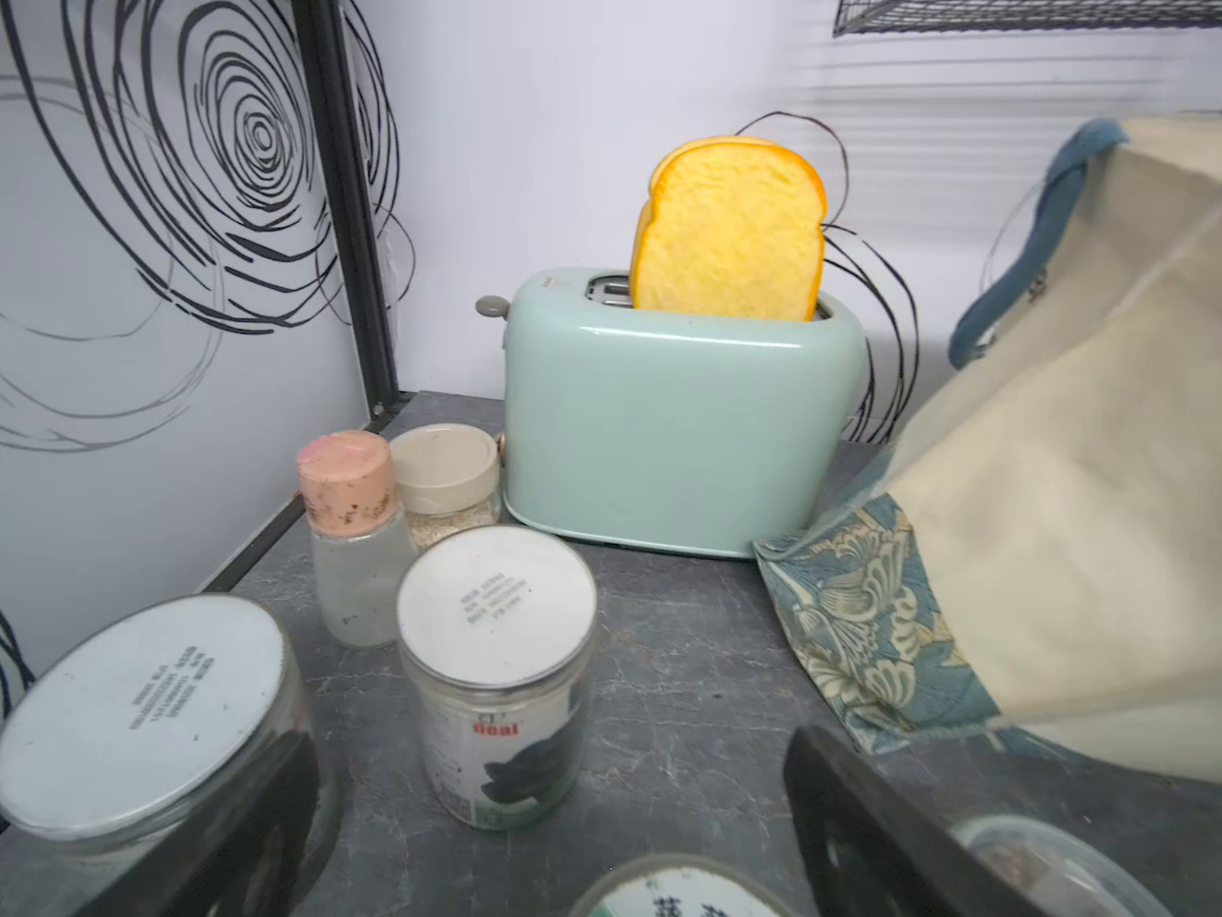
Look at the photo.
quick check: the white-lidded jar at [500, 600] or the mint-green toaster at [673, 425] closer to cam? white-lidded jar
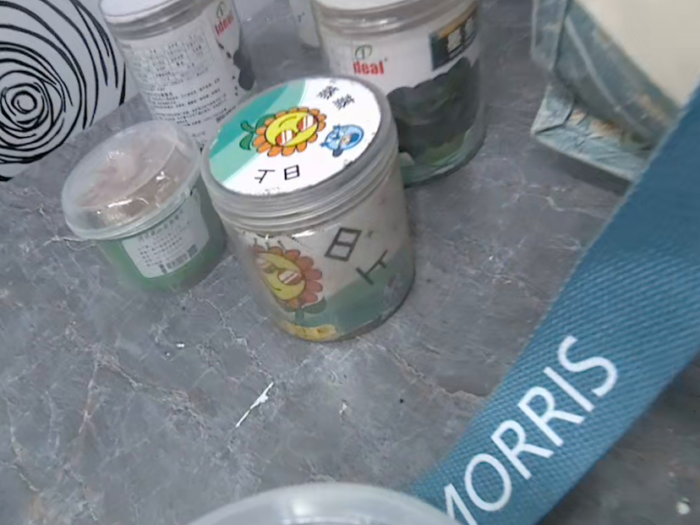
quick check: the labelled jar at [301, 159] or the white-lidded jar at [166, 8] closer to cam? labelled jar
